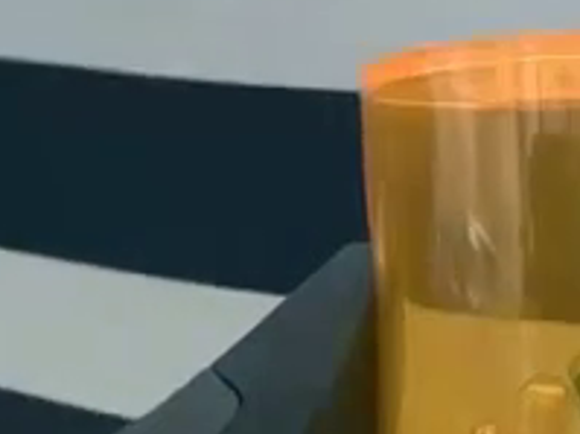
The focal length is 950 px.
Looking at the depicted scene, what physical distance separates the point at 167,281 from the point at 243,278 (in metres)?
0.023

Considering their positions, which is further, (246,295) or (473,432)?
(246,295)

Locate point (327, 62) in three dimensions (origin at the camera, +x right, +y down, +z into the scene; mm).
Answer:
(8, -32, 193)

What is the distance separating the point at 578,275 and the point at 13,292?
210 millimetres

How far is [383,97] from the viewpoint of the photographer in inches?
3.48

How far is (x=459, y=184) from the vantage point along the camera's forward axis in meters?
0.083

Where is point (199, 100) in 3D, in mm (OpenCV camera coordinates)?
(-19, -26, 209)

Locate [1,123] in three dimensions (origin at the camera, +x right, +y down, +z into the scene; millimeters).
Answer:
(-67, -23, 235)

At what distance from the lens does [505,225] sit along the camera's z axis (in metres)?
0.081

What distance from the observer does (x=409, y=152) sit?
8.6 centimetres

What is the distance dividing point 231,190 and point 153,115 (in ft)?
0.081

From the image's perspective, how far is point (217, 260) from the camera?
22.6 centimetres

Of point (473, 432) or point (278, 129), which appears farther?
point (278, 129)

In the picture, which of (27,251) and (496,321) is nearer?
(496,321)

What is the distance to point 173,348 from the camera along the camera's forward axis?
24.9cm

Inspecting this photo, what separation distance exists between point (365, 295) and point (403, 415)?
1.2 centimetres

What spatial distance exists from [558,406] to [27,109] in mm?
176

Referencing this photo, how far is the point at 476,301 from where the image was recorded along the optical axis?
8.3 cm

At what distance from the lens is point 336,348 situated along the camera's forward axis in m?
0.081

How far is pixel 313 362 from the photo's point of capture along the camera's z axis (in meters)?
0.078
